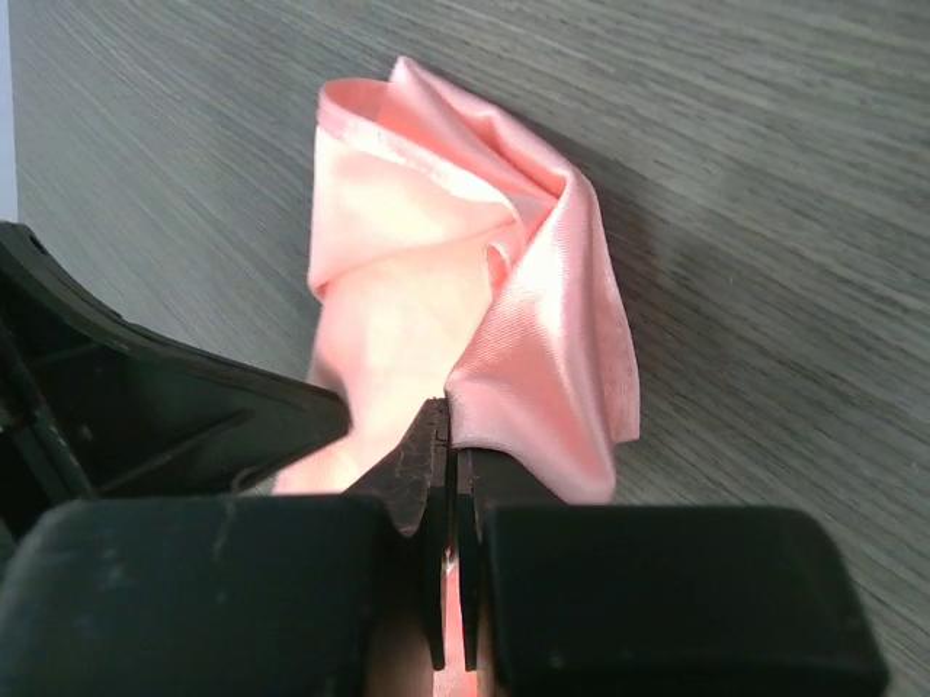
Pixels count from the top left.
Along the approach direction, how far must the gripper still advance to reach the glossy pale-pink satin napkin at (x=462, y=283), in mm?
34mm
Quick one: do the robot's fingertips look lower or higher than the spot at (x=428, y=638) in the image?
higher
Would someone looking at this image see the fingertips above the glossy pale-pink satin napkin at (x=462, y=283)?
no
